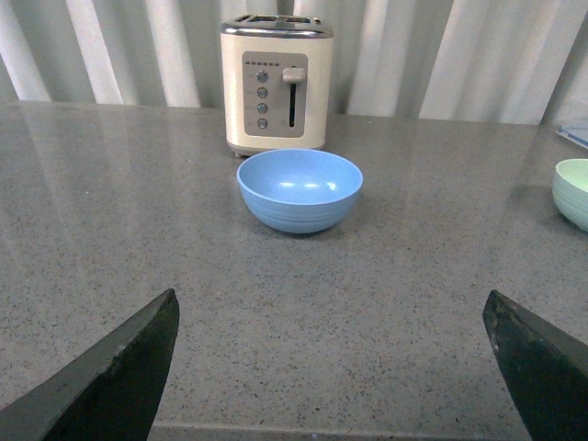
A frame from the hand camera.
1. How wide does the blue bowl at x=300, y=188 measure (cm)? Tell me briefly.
Best guess: 11.7 cm.
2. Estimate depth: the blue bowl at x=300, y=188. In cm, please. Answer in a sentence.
It's about 45.4 cm away.
